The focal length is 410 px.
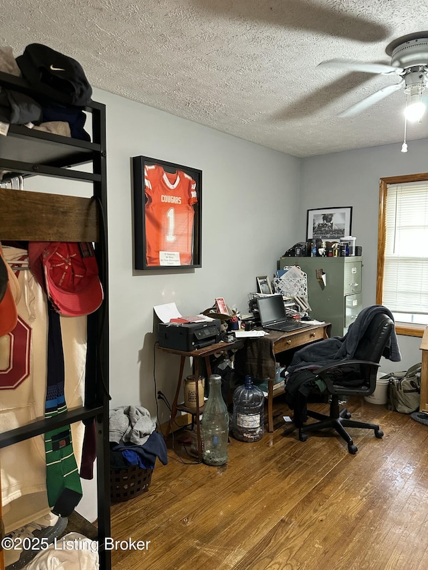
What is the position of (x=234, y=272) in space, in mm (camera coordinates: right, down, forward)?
(193, -114, 3871)

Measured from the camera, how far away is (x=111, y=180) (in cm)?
278

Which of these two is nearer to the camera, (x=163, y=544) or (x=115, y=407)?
(x=163, y=544)

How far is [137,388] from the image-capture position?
3.03 meters

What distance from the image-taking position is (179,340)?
2.87 metres

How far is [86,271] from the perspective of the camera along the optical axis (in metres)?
1.33

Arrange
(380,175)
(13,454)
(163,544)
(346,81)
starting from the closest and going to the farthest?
(13,454)
(163,544)
(346,81)
(380,175)

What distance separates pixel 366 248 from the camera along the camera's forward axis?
4.34 meters

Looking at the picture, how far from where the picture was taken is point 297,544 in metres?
2.04

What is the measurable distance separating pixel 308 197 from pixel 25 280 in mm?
3983

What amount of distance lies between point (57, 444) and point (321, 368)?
214 centimetres

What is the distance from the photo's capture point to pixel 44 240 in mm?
1189

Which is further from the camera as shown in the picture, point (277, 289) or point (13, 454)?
point (277, 289)

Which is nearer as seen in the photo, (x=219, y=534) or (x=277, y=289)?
(x=219, y=534)

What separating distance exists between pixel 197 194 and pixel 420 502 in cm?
262

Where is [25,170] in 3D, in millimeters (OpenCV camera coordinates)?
(-511, -311, 1105)

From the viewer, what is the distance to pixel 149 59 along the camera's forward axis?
2225 mm

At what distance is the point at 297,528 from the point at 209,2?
2.56m

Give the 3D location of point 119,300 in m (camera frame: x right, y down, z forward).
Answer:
(-0.67, 0.11, 2.87)

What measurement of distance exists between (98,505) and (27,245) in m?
0.90

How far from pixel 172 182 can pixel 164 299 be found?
0.91 metres

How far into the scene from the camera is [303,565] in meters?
1.90

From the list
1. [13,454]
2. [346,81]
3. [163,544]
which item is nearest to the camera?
[13,454]
